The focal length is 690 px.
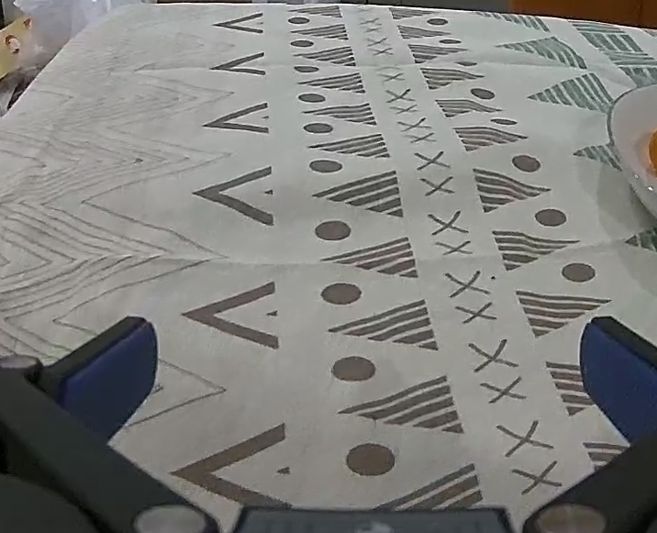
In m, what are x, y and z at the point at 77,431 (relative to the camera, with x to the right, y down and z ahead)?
(-0.032, 0.022, 0.081)

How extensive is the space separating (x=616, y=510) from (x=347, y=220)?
0.32m

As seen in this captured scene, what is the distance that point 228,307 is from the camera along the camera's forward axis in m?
0.32

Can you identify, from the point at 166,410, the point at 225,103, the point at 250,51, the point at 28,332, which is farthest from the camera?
the point at 250,51

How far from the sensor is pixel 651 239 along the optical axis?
14.34 inches

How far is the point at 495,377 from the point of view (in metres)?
0.30

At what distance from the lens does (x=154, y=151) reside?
412 millimetres

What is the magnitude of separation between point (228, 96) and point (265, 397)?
0.26m

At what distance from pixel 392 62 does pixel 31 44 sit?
4.720 ft

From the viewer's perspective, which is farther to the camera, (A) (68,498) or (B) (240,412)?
(B) (240,412)

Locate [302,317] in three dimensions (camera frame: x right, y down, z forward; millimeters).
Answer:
(-12, 24, 322)

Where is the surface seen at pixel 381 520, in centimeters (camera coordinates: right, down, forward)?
(0.5, 2.5, 6.4)

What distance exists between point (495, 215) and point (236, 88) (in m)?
0.21

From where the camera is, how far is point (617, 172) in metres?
0.41

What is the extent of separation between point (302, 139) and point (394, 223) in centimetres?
8.9

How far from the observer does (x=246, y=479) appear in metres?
0.25

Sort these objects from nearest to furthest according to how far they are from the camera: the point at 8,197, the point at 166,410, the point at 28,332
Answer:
1. the point at 166,410
2. the point at 28,332
3. the point at 8,197

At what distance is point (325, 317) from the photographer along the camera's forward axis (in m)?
0.32

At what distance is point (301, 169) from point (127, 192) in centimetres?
10.3

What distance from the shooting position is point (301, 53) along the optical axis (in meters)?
0.53

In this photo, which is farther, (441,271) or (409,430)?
(441,271)

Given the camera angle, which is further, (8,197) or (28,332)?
(8,197)

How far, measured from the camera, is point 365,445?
0.882ft
